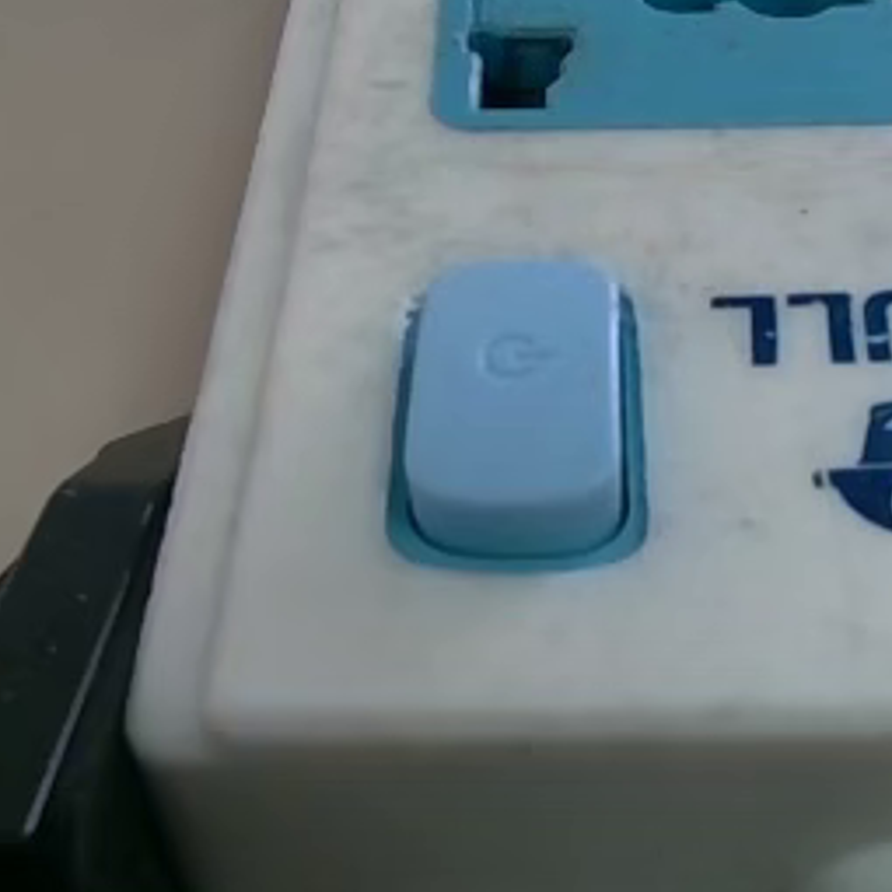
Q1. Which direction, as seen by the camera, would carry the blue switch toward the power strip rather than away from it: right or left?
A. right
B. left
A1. A.

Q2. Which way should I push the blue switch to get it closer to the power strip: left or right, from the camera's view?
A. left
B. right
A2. B.

